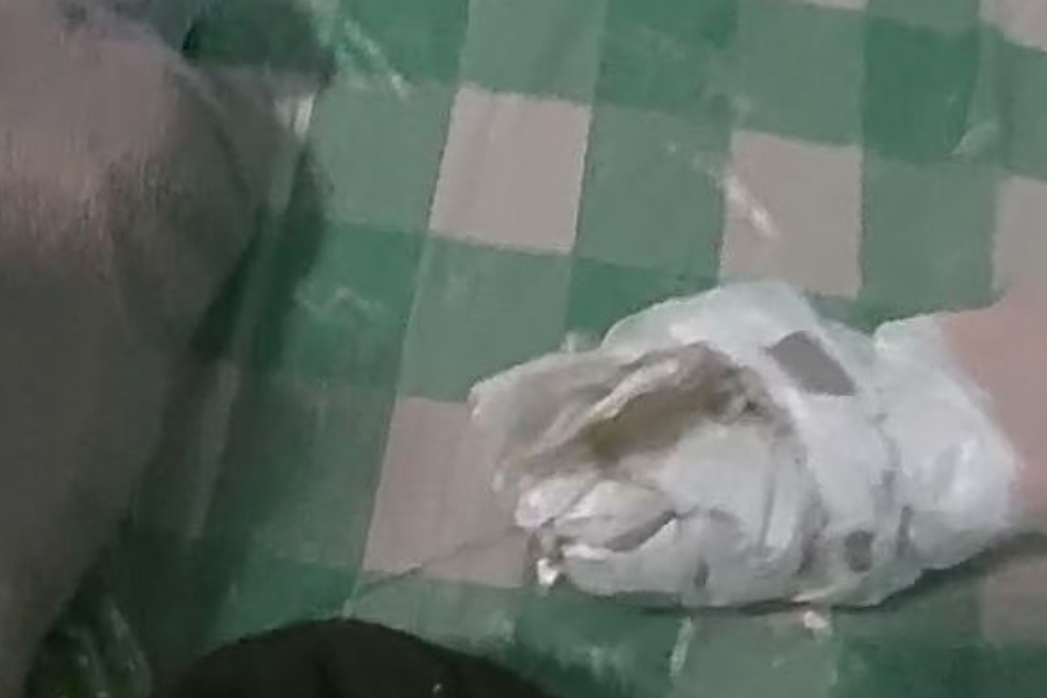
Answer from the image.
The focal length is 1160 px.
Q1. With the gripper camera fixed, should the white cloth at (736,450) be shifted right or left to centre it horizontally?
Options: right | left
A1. left

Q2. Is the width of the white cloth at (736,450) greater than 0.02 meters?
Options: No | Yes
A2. Yes

